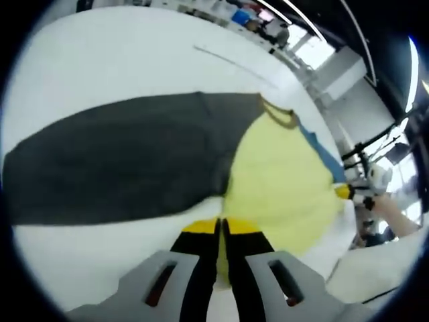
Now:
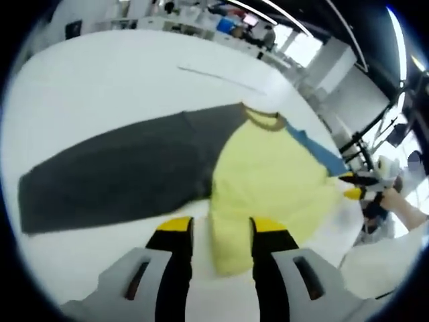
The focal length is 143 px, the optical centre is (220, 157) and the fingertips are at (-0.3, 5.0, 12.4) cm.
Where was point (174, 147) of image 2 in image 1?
[188, 132]
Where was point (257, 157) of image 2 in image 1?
[273, 154]
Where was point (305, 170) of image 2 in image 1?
[314, 174]
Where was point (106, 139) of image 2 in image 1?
[107, 112]
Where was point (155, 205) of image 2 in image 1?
[166, 202]
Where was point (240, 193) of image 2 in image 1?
[252, 193]
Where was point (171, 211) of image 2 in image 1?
[184, 210]
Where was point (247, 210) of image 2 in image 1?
[258, 212]
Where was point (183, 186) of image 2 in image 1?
[198, 181]
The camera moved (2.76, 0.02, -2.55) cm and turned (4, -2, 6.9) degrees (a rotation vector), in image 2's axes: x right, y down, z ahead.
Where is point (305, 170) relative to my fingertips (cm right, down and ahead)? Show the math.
Same point in image 1: (314, 174)
Lens distortion: too large to triangulate
Estimated depth ≈ 27.3 cm
Right of the camera ≈ 18.6 cm
Down from the camera ≈ 2.8 cm
Offset = (right, down, depth) - fingertips = (18.6, 2.8, 27.3) - (-0.3, 5.0, 12.4) = (18.9, -2.2, 14.9) cm
Is that point where the fingertips would close? no
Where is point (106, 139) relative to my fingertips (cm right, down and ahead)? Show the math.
Same point in image 1: (107, 112)
Lens distortion: too large to triangulate
Estimated depth ≈ 14.1 cm
Right of the camera ≈ -14.9 cm
Down from the camera ≈ -2.3 cm
Offset = (right, down, depth) - fingertips = (-14.9, -2.3, 14.1) - (-0.3, 5.0, 12.4) = (-14.6, -7.3, 1.7) cm
Is that point where the fingertips would close? no
